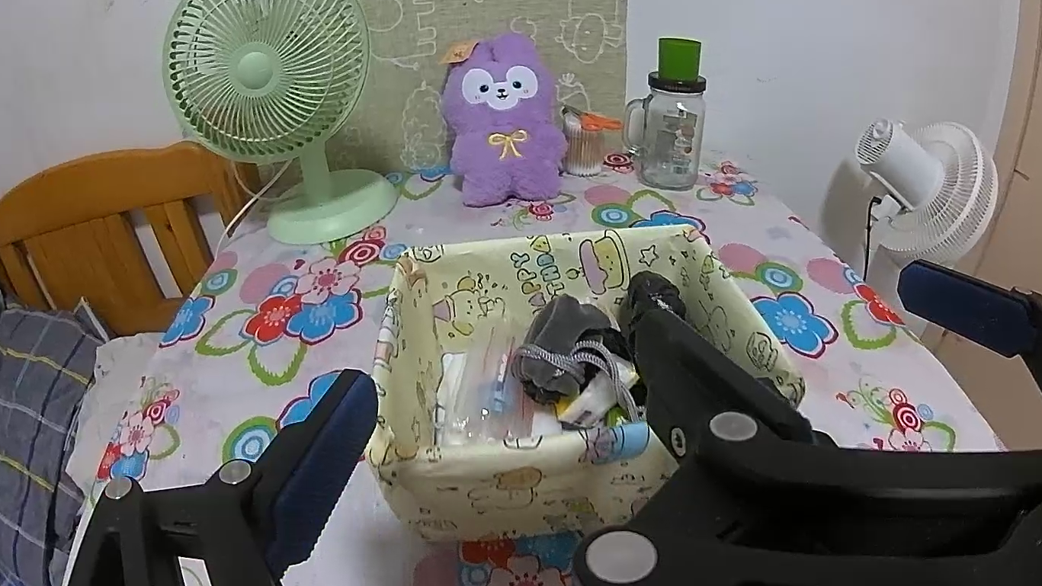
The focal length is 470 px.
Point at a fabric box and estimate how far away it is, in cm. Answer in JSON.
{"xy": [575, 481], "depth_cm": 18.4}
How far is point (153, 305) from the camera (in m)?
0.650
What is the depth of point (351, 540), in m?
0.211
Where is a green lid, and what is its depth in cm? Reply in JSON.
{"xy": [677, 55], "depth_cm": 50.4}
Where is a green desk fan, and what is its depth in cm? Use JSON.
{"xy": [266, 51], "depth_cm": 33.4}
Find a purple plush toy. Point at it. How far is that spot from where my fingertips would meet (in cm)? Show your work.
Where the fingertips would meet: pixel (551, 367), depth ≈ 13.1 cm
Purple plush toy: pixel (508, 151), depth ≈ 52.7 cm
Ahead = object depth − fingertip depth = 52.7 − 13.1 = 39.6 cm
Right of the fingertips ≈ -5.1 cm
Down from the fingertips ≈ -14.2 cm
Straight-line distance = √(ahead² + right² + down²) = √(39.6² + (-5.1)² + (-14.2)²) = 42.4 cm
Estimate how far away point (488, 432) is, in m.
0.243
